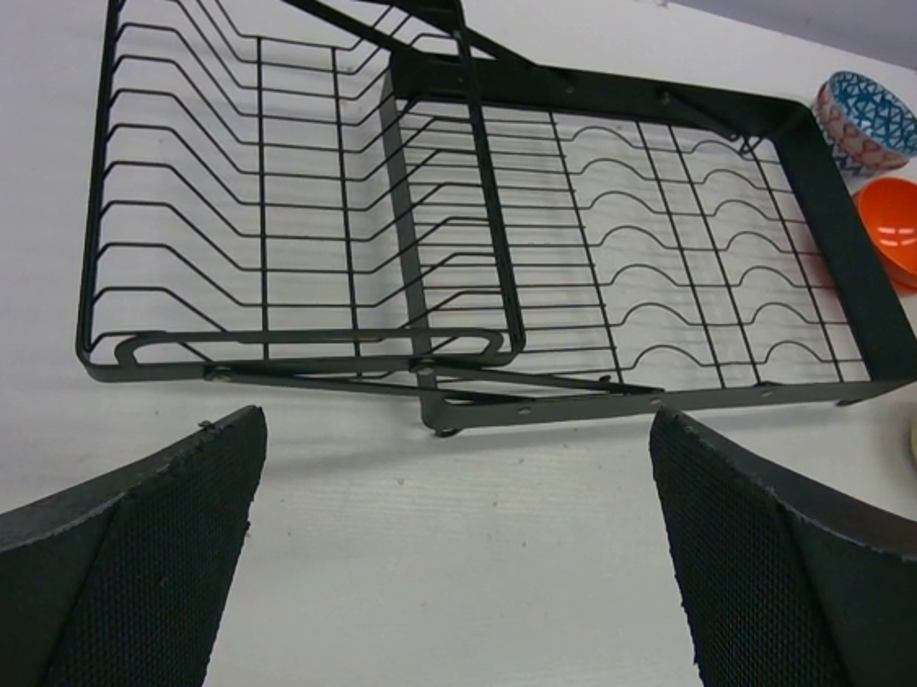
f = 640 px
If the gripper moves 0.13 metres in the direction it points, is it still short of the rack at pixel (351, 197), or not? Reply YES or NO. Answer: YES
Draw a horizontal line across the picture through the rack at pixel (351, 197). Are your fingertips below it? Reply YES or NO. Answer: YES
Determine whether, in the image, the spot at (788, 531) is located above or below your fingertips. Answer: Below
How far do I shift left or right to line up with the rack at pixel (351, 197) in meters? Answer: Left: 0.092 metres
